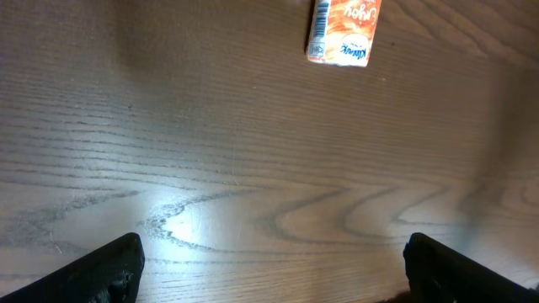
Input: how far is the orange box at (345, 18) off the gripper centerline, left or right?
Output: Just about 6.1 cm right.
Input: What forward distance along the tool axis separates the fingertips from the orange box at (345, 18)?
Output: Roughly 17.5 cm ahead of the tips.
Input: How far above or below the gripper's pointing line does the orange box at (345, 18) sit in the in-hand camera?
Output: Approximately 7.3 cm up.
